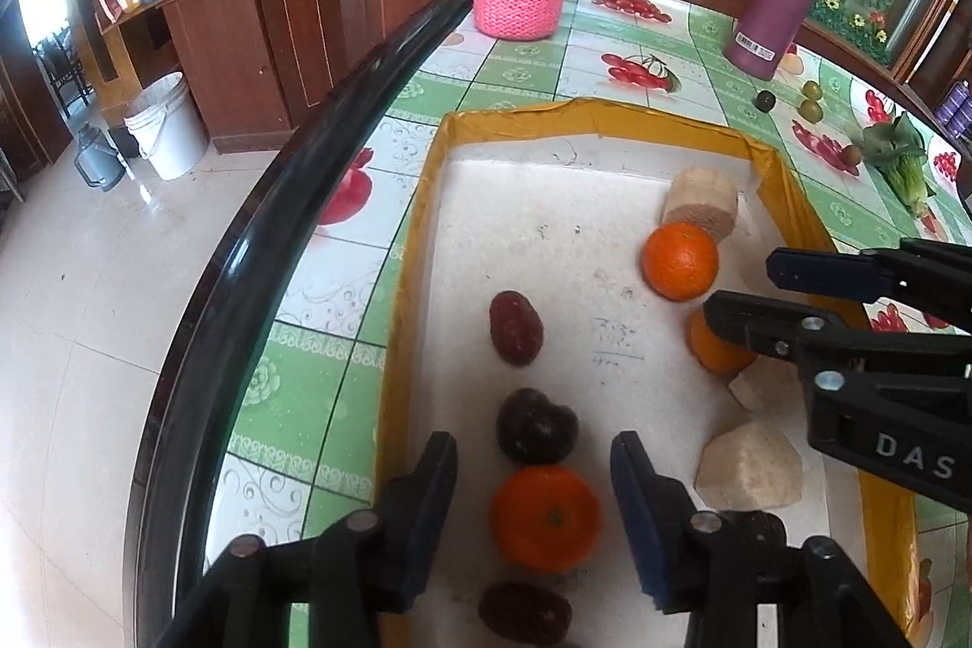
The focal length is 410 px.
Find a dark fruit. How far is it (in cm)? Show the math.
Position in the image: (536, 431)
Endpoints: (499, 410), (571, 451)
Size in the image = √((571 − 499)² + (451 − 410)²) = 83 px
True size ≈ 2.7 cm
Depth = focal length × true size ÷ size in the image = 410 × 2.7 ÷ 83 = 13.3 cm
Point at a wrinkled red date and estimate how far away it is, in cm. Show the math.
Position in the image: (517, 334)
Endpoints: (516, 292), (516, 365)
Size in the image = 365 − 292 = 73 px
True size ≈ 2.8 cm
Depth = focal length × true size ÷ size in the image = 410 × 2.8 ÷ 73 = 15.7 cm
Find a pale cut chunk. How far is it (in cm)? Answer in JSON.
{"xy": [749, 468], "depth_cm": 12.0}
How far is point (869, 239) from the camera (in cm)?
23.9
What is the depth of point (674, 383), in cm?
16.4
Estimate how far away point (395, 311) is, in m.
0.124
